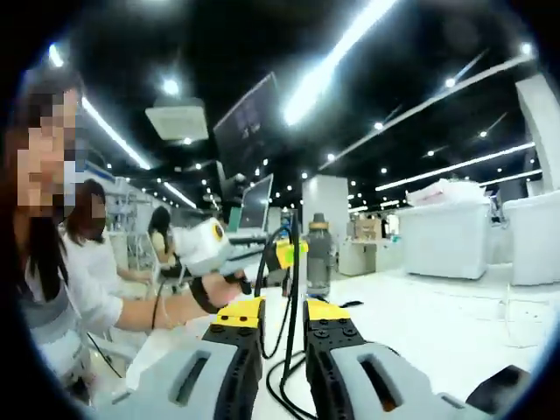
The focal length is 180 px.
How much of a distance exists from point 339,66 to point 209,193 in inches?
210.10

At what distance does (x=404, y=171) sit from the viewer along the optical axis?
4.788 m

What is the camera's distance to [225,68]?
179.6cm

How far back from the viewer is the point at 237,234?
69.2 cm

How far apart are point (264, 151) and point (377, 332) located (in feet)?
2.612

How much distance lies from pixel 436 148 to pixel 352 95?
277.7 cm

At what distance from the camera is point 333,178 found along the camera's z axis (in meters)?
5.572

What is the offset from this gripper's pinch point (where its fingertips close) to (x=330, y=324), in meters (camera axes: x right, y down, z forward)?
(0.008, -0.002, -0.054)

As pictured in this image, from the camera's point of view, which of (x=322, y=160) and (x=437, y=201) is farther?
(x=322, y=160)

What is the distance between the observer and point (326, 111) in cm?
290.5

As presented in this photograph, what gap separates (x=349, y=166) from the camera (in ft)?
16.457

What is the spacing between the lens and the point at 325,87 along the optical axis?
2339 millimetres

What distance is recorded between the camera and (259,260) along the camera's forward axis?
24.6cm

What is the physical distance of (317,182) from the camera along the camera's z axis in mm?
5452

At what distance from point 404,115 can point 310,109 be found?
165.7cm

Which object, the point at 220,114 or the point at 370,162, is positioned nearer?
the point at 220,114

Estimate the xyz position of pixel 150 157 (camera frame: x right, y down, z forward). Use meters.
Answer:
(-3.712, -1.410, 3.764)

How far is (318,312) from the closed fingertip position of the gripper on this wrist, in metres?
0.043

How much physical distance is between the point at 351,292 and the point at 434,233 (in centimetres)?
38.5

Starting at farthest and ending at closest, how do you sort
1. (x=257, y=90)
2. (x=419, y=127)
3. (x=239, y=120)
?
1. (x=419, y=127)
2. (x=239, y=120)
3. (x=257, y=90)

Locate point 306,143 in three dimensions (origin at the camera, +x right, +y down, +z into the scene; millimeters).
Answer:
(401, -1519, 4007)

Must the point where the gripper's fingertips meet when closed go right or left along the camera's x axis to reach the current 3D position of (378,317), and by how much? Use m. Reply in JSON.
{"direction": "right", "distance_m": 0.186}

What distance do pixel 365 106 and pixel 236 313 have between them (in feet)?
11.154

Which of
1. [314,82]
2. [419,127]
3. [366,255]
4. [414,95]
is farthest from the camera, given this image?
[366,255]

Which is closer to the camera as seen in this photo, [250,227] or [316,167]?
[250,227]

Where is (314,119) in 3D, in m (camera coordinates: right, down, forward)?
(0.479, -1.716, 3.157)

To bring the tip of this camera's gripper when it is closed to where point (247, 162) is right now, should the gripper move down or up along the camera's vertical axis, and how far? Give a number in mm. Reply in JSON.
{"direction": "up", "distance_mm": 308}
